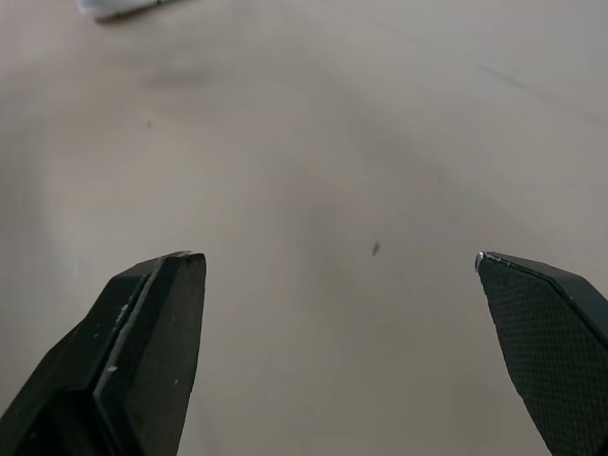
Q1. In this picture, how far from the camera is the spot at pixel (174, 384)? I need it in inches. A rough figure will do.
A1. 3

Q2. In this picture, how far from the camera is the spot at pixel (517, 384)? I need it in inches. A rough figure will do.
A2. 3

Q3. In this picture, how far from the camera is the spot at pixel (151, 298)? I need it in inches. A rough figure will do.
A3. 3

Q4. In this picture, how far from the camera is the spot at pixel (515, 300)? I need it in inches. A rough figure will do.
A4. 3

